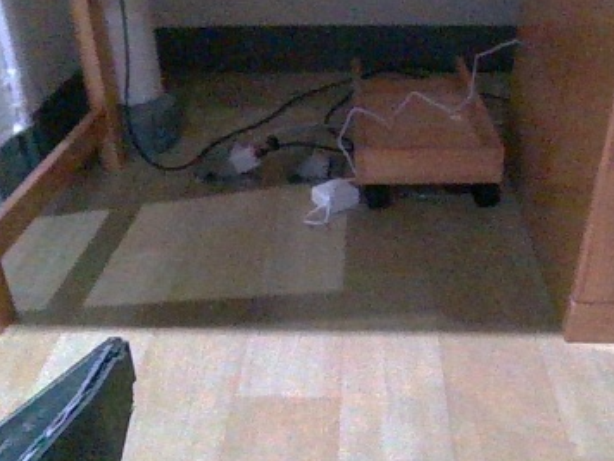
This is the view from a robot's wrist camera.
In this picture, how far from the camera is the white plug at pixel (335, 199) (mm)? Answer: Roughly 1174 millimeters
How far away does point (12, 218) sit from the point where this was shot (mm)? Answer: Roughly 992 millimeters
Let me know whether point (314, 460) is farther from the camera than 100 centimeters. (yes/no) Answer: No
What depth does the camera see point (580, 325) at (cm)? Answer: Roughly 87.6 centimeters
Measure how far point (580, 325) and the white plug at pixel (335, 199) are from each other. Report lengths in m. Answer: Roughly 0.463 meters
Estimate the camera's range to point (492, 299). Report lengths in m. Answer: Roughly 0.958 meters
